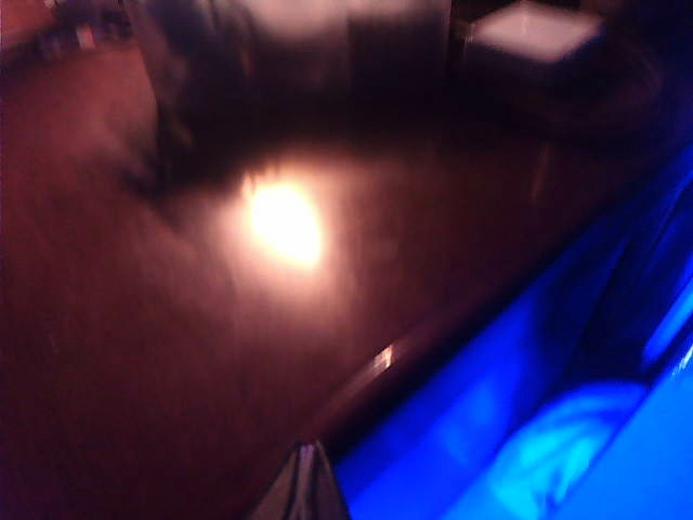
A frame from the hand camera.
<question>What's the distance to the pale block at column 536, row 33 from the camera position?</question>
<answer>approximately 37.2 cm</answer>
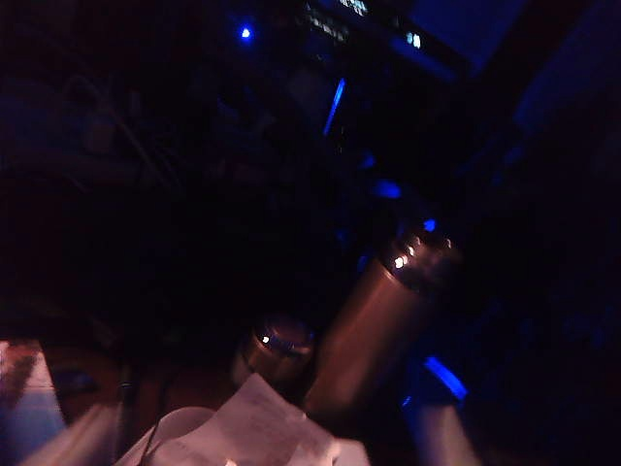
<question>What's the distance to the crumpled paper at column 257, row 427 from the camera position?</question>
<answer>approximately 25.5 cm</answer>
